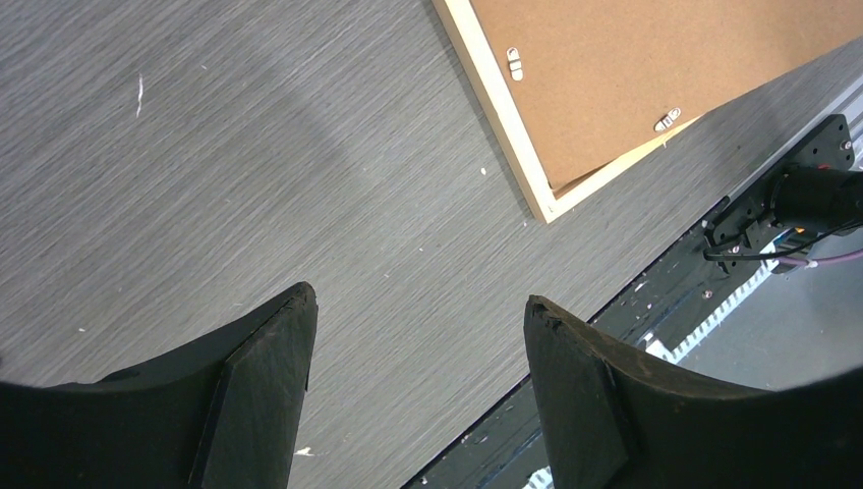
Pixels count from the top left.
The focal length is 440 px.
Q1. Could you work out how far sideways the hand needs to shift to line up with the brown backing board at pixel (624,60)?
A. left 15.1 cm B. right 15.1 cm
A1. B

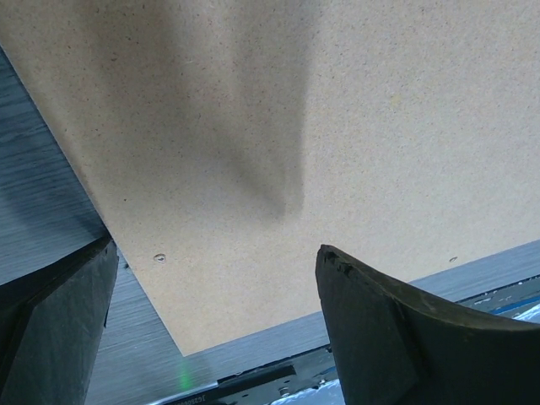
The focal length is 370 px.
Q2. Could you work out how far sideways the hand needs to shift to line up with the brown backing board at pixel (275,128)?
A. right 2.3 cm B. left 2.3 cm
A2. A

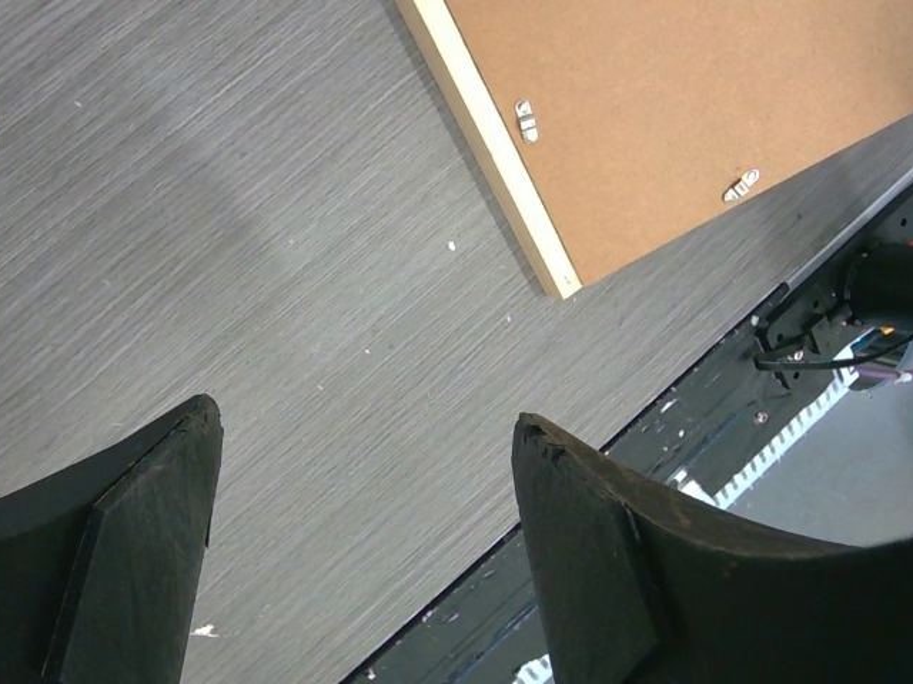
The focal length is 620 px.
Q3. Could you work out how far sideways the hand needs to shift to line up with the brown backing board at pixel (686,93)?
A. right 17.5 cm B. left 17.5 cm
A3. A

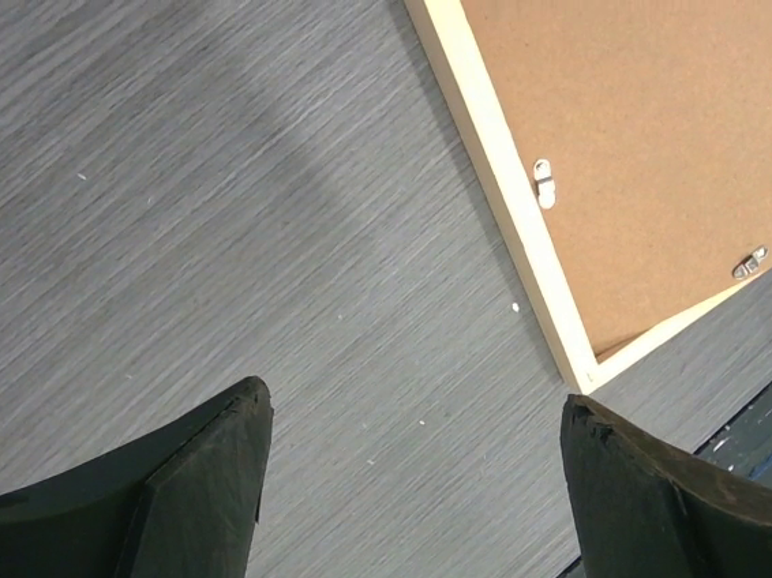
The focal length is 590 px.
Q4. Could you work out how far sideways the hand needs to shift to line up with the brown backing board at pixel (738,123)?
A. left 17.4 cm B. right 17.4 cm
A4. B

